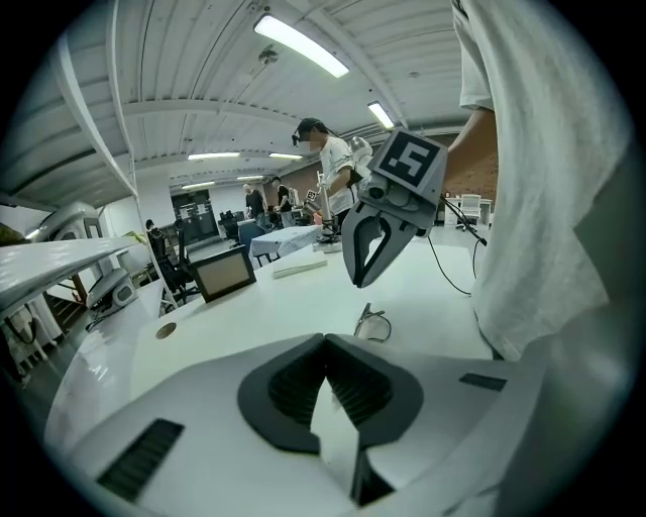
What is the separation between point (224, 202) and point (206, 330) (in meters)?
6.320

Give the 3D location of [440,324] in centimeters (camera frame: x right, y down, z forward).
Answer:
(18.1, 10.4, 18.3)

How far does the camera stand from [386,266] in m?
0.176

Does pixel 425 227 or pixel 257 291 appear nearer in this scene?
pixel 425 227

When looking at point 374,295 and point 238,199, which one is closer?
point 374,295

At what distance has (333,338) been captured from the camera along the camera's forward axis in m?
0.101

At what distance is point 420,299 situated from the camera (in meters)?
0.246

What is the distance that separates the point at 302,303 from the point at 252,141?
14.743 feet

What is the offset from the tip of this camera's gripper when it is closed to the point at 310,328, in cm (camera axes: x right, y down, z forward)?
(-2.5, 6.6, 12.3)

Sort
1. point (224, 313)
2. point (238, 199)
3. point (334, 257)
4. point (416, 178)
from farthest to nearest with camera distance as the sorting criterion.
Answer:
point (238, 199) > point (334, 257) > point (224, 313) > point (416, 178)

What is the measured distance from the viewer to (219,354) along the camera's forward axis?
19.1 cm

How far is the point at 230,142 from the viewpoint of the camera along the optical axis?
288.7cm

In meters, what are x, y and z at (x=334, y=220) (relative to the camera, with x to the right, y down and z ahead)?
(0.053, -0.135, 0.575)

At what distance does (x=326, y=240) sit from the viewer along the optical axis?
0.578 m

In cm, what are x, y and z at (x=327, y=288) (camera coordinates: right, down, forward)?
(1.5, 7.4, 33.9)

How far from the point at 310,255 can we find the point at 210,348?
36.7 cm

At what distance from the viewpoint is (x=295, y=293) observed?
0.340m

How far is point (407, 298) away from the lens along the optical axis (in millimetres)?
257

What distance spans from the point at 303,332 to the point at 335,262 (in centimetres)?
27.5

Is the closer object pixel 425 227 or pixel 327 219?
pixel 425 227

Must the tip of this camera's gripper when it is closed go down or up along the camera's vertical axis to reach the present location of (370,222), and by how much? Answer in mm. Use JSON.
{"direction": "up", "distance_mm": 99}

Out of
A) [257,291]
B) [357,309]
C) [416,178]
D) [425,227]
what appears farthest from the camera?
[257,291]

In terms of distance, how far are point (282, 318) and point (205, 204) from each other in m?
6.502

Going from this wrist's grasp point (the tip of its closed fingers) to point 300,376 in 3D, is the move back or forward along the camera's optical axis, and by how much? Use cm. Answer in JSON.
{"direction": "back", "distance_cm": 3.4}

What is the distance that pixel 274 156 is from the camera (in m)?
4.197

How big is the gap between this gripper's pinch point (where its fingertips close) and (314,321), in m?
0.151

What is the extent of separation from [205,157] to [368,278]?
167.51 inches
